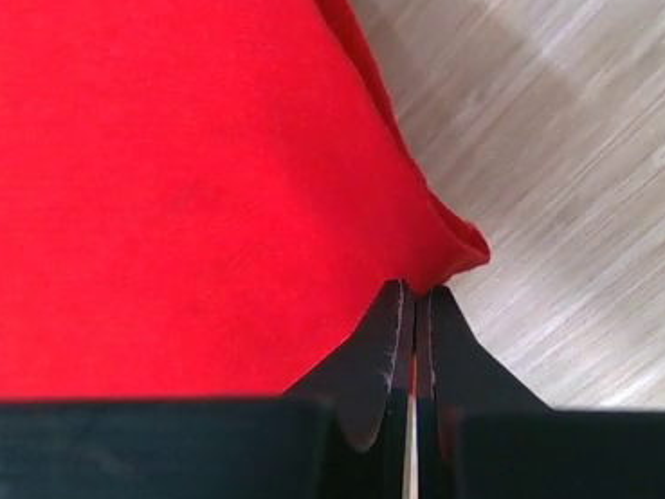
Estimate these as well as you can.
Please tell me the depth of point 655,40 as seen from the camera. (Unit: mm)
Roughly 186 millimeters
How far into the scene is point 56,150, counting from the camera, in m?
Roughly 0.27 meters
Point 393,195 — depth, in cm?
Roughly 22 centimeters
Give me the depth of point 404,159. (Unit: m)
Roughly 0.21 meters
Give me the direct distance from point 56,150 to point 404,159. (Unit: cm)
Roughly 13 centimeters
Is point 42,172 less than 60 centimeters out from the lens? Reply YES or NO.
YES
